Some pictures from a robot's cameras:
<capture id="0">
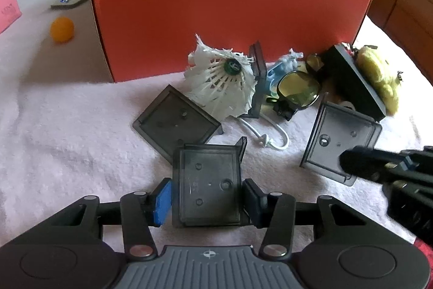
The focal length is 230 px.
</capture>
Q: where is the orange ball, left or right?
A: Left.
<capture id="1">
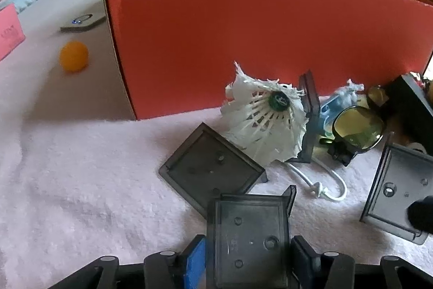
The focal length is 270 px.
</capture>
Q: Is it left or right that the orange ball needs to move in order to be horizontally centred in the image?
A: Right.
